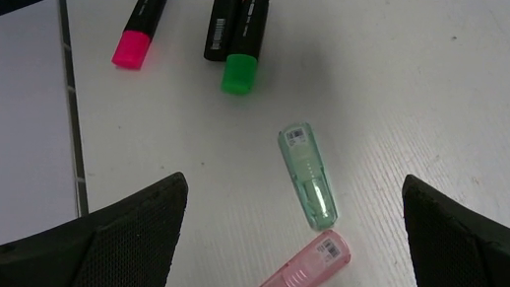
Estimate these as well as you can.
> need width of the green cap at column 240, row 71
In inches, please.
1.0 inches
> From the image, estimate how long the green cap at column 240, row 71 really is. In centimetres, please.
3.6 centimetres
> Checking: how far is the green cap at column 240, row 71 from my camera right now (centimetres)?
33.0 centimetres
